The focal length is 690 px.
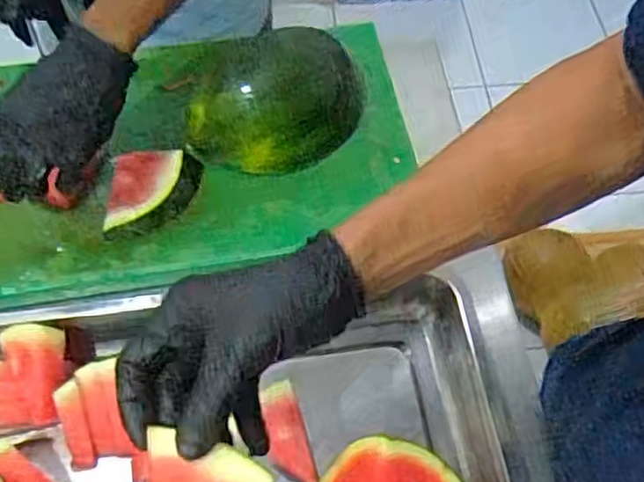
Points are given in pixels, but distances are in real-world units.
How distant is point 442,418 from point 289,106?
0.323m

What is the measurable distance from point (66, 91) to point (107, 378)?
227mm

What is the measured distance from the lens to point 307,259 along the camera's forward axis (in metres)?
0.379

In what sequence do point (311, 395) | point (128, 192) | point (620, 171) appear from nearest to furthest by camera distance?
point (620, 171)
point (311, 395)
point (128, 192)

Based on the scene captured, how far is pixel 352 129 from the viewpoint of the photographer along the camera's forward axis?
0.700 metres

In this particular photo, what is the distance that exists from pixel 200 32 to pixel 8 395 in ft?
1.839

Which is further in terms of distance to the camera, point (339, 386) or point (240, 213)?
point (240, 213)

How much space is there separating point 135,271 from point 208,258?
0.219ft

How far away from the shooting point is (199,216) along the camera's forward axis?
652mm

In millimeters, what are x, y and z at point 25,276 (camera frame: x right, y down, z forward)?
(-262, 32, 609)

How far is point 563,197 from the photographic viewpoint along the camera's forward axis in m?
0.416

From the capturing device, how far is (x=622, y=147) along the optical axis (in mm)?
407

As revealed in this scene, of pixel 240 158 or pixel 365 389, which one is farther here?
pixel 240 158

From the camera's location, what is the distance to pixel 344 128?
69.6 cm

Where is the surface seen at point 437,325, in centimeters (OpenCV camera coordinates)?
(9.9, 7.3, 58.8)

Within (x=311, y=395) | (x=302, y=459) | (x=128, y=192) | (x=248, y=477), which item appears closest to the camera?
(x=248, y=477)

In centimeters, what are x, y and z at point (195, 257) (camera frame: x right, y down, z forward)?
(-11.6, 1.5, 63.1)

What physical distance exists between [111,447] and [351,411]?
199 mm

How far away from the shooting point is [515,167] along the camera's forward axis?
40.4 centimetres

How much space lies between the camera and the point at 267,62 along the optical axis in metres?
0.644

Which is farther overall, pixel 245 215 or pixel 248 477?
pixel 245 215

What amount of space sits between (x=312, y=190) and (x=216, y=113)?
11.7 cm

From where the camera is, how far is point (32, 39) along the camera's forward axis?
727mm
